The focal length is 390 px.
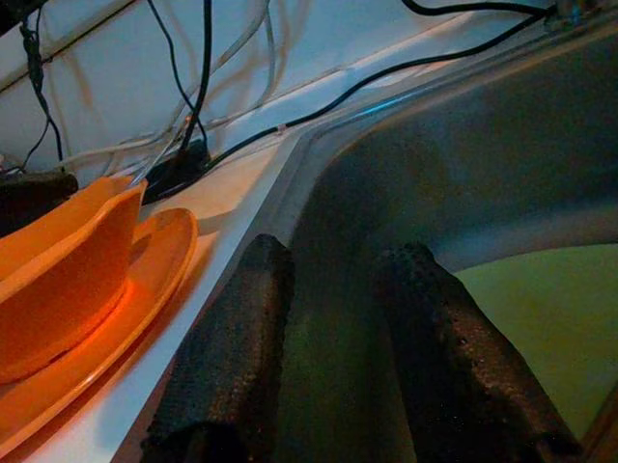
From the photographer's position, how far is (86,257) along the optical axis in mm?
181

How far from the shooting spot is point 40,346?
0.189m

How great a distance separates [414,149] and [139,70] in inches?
13.35

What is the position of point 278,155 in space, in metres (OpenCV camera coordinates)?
(-0.030, -0.070, 0.380)

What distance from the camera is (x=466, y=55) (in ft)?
1.180

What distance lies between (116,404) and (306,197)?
0.171 m

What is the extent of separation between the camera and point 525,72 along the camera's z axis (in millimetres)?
296

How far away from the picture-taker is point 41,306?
17.3 centimetres

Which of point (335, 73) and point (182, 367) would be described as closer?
point (182, 367)

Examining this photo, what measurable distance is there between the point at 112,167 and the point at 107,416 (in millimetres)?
454

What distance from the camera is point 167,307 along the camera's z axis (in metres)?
0.212

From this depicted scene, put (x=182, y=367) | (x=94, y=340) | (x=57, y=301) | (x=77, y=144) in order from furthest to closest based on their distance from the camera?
(x=77, y=144) > (x=94, y=340) > (x=57, y=301) > (x=182, y=367)

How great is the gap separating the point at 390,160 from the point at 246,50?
217mm

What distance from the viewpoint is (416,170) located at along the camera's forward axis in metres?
0.338

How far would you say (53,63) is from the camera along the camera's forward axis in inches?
18.62

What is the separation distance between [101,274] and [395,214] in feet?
0.777

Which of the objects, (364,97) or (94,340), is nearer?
(94,340)

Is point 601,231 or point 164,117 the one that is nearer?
point 601,231

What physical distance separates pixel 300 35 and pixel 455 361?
414mm

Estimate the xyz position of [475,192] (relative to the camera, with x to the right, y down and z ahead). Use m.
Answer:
(0.148, -0.031, 0.344)

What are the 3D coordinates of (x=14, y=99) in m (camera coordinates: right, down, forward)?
(-0.395, -0.171, 0.513)

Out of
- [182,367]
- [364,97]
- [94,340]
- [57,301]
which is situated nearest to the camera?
[182,367]

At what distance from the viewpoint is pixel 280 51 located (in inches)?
16.57
